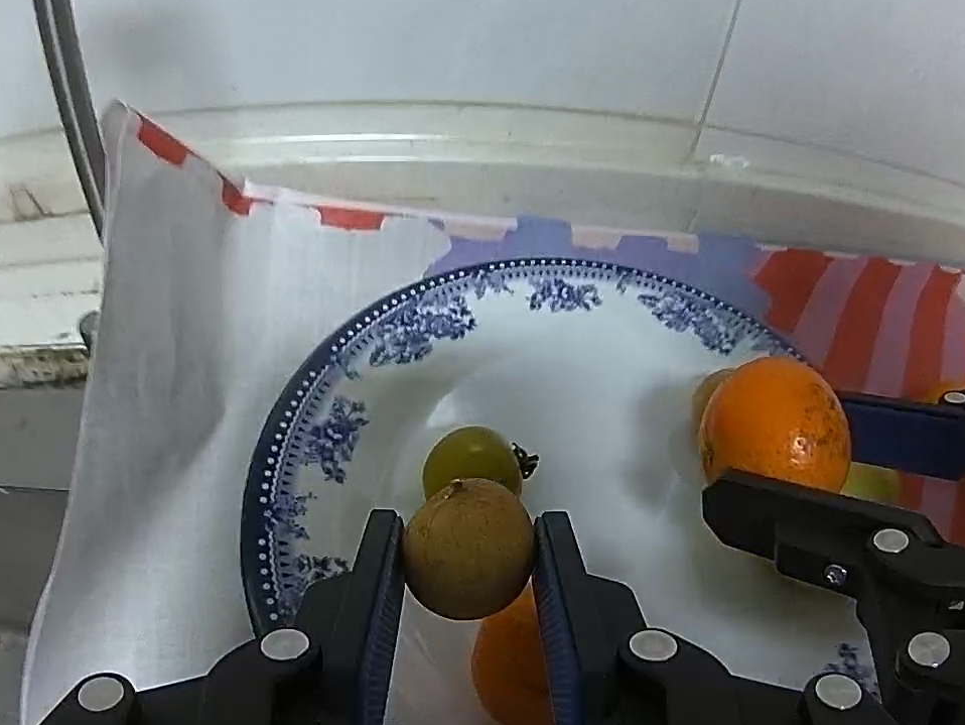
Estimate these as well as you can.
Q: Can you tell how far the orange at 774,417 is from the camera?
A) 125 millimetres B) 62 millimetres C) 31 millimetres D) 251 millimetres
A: A) 125 millimetres
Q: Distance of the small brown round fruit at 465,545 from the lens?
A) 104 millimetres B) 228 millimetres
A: A) 104 millimetres
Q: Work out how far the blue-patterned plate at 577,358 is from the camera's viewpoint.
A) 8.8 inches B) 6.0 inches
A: A) 8.8 inches
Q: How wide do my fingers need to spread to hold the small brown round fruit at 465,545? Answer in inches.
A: 0.9 inches
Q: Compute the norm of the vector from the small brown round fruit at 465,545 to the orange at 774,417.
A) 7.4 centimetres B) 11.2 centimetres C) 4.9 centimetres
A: A) 7.4 centimetres
